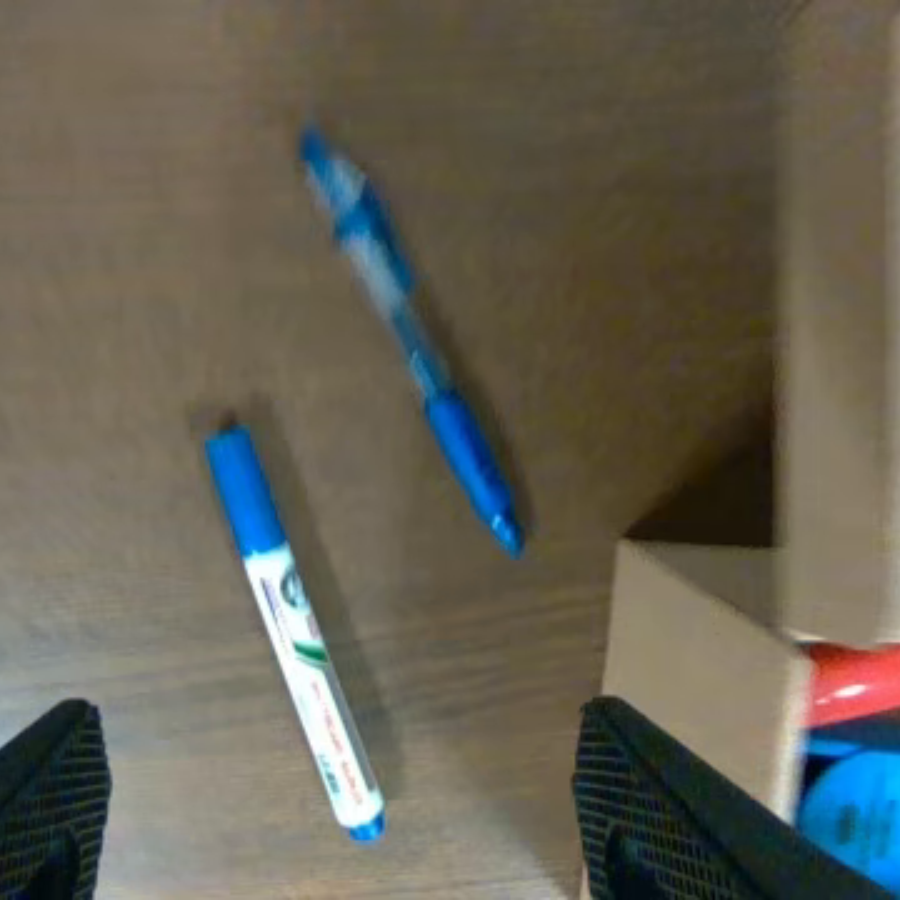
Query: I need the approach-axis distance from the fingertips to the blue pen at (x=346, y=198). In m, please. Roughly is fine.
Result: 0.18
Query: Left of the end effector or right of it, where's the blue-capped marker at (x=231, y=451)?
Result: left
Query: Am I supposed to move up or down in my camera frame to point at the blue pen at (x=346, y=198)?
Result: up
Query: how far forward must the claw go to be level with the blue-capped marker at (x=231, y=451)
In m, please. Roughly is fine.
Result: 0.15
